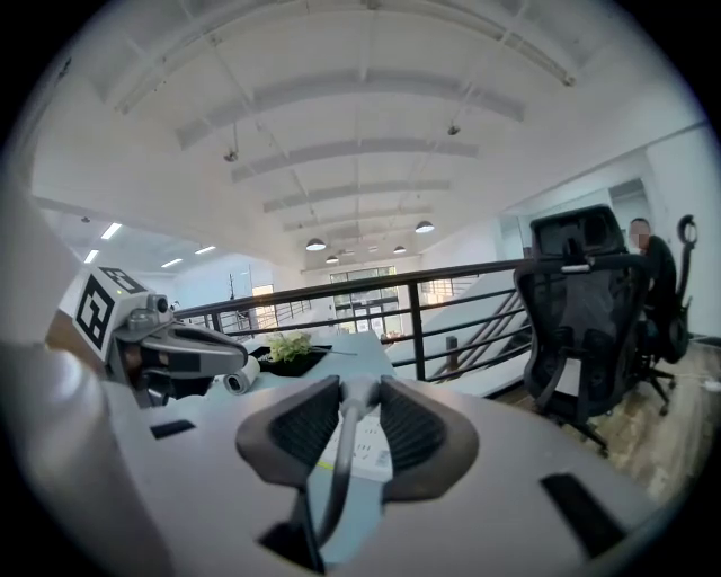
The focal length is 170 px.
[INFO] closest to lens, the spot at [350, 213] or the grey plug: The grey plug.
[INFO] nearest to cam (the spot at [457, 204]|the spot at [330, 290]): The spot at [330, 290].
